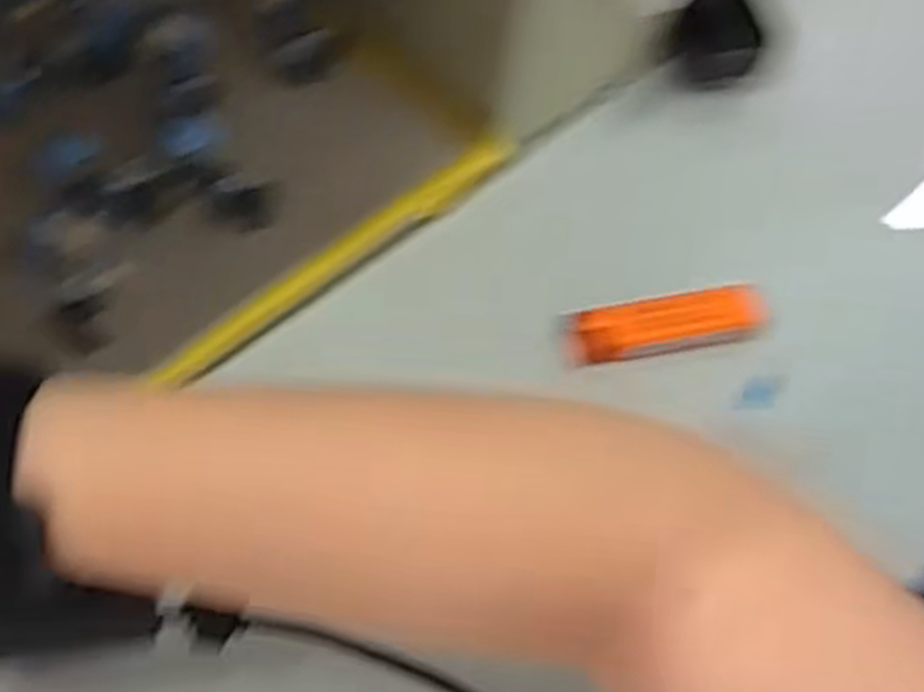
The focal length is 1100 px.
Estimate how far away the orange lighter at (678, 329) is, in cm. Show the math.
Opposite edges: (568, 342), (766, 307)
Actual size ≈ 8.5 cm
Apparent size = √((766 - 568)² + (342 - 307)²) = 201 px
Distance = focal length × actual size / apparent size = 1100 × 8.5 / 201 = 46.5 cm
